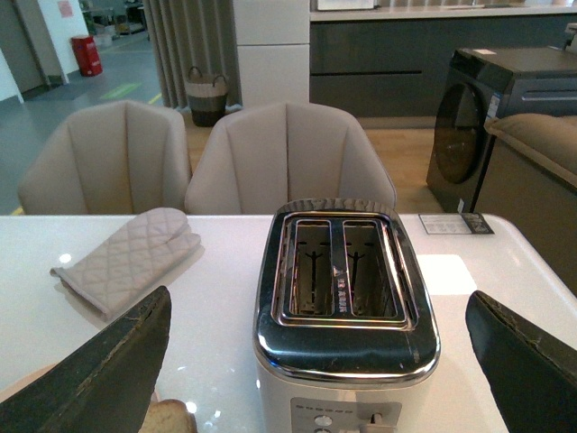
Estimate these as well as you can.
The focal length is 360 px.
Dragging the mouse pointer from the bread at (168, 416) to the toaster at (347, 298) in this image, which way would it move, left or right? right
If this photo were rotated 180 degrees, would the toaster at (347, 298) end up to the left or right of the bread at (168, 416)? left
